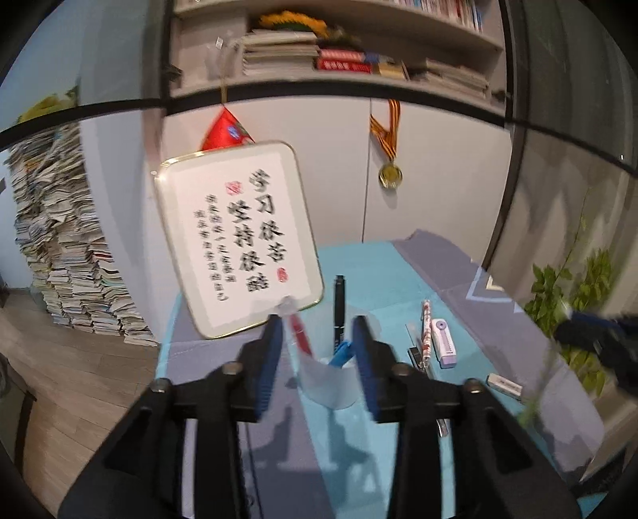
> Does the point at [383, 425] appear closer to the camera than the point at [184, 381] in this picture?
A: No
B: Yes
B: Yes
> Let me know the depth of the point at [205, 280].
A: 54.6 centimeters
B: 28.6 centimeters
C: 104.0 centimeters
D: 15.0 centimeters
B: 28.6 centimeters
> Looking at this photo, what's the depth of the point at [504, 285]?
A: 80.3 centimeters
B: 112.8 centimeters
A: 80.3 centimeters
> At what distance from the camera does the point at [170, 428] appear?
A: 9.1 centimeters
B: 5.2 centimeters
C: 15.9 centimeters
B: 5.2 centimeters
